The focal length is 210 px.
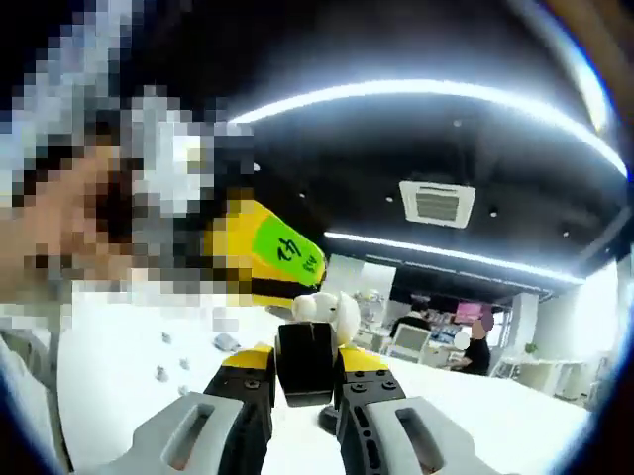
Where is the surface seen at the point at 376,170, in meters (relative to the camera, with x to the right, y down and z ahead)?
(0.852, -0.996, 2.376)

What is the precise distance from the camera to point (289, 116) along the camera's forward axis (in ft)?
6.654

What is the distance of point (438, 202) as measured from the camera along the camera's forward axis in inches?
85.41

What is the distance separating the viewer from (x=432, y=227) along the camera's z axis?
2.954 metres

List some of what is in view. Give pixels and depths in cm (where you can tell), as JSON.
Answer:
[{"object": "white bench", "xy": [119, 346]}, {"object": "black earbud case", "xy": [306, 358], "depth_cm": 9.4}, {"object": "white earbud", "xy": [315, 309]}]

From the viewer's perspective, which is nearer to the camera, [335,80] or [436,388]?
[436,388]

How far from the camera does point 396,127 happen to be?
1655 mm

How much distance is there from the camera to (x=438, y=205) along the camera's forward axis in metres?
2.219

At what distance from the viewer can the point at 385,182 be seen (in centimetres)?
251.2

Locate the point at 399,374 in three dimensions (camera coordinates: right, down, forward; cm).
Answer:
(33.2, 45.2, 61.1)

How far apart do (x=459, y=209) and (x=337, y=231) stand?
2.689 meters

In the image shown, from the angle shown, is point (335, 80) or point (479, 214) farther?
point (479, 214)

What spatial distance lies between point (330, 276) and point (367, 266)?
1.664m

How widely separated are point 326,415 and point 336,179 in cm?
294.0

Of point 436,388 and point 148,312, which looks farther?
point 436,388

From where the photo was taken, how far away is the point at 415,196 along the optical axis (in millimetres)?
2277

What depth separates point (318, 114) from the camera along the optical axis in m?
1.877

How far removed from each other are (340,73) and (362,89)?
296mm
